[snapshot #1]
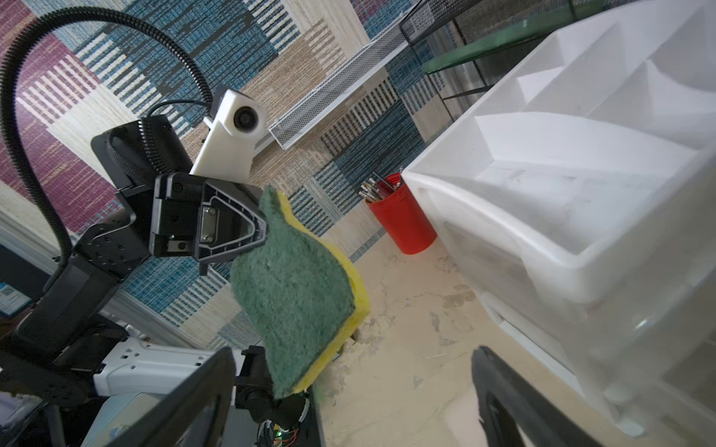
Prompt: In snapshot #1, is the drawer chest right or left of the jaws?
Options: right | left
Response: right

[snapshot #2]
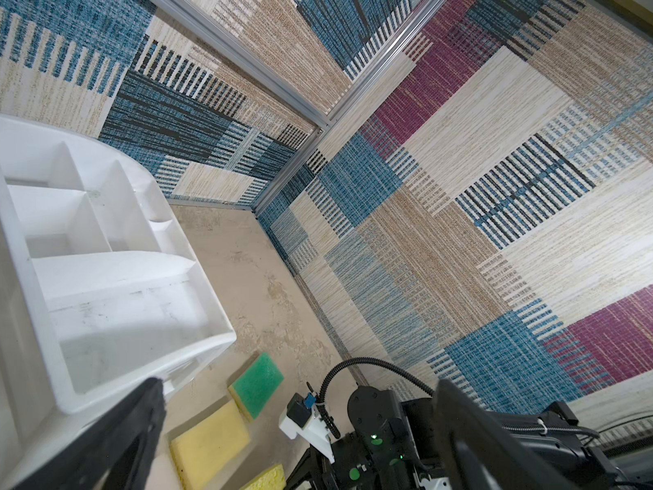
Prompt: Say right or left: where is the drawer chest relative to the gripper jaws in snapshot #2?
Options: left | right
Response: left

